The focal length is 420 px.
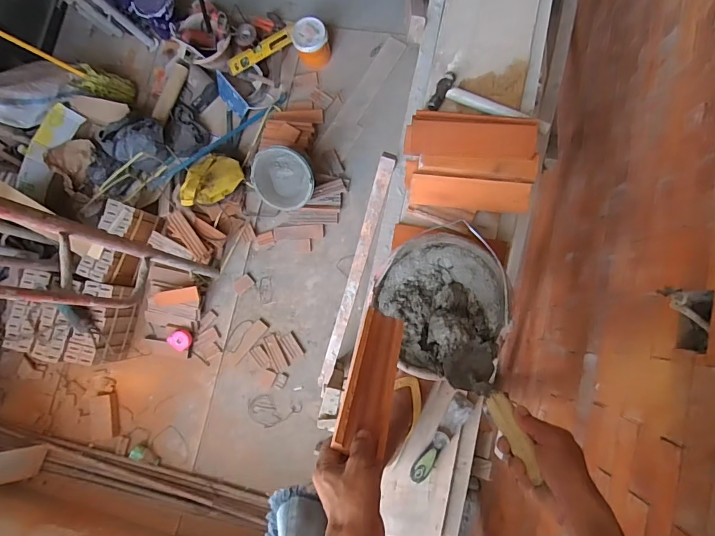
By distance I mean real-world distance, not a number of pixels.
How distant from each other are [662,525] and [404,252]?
57.5 cm

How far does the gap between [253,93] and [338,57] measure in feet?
1.440

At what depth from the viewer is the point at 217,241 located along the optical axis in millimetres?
1920

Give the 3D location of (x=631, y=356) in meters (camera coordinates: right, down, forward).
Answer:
(0.529, 0.172, 0.815)

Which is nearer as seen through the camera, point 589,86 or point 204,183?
point 589,86

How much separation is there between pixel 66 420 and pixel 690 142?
8.108 feet

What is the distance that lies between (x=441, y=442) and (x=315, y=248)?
4.044ft

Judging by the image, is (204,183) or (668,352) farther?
(204,183)

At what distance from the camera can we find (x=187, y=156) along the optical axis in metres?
1.969

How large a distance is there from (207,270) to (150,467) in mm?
916

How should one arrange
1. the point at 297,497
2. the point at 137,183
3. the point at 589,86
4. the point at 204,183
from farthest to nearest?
the point at 137,183
the point at 204,183
the point at 589,86
the point at 297,497

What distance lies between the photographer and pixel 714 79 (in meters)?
0.725

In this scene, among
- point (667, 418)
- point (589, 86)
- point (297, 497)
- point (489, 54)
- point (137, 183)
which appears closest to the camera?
point (297, 497)

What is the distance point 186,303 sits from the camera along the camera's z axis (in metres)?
1.822

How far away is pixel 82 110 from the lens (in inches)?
76.75

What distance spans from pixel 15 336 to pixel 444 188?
1.938 metres

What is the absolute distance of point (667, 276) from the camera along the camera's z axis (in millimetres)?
737

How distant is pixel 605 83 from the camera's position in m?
1.228

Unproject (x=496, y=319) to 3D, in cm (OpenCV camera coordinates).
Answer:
(23.8, 8.8, 72.2)

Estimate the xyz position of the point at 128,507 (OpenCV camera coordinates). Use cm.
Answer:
(-100.7, 105.3, 185.3)

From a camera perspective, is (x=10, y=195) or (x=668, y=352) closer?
(x=668, y=352)

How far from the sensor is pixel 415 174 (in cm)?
85.0

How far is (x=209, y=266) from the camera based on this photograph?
6.332ft
